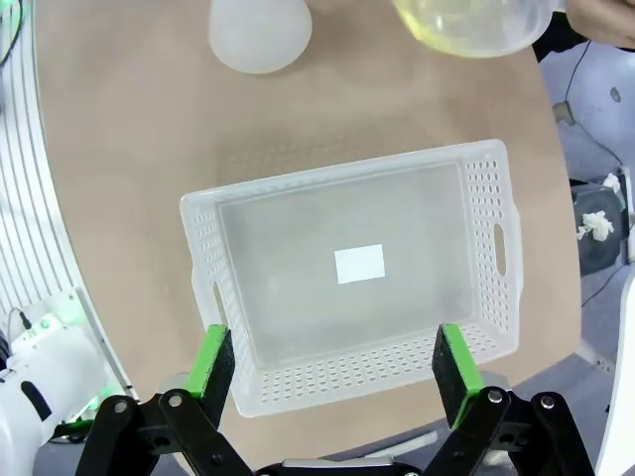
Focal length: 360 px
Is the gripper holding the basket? No, the gripper fingers are open and not holding the basket.
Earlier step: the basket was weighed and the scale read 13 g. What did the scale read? 13 g
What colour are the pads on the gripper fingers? Bright green
How far is the spot at (315, 430) from where the picture was taken? Measure in mm. Format: JSON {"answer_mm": 405}
Okay, the spot at (29, 263) versus the spot at (260, 34): which one's closer to the camera? Format: JSON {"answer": "spot at (260, 34)"}
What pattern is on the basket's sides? Rows of small holes
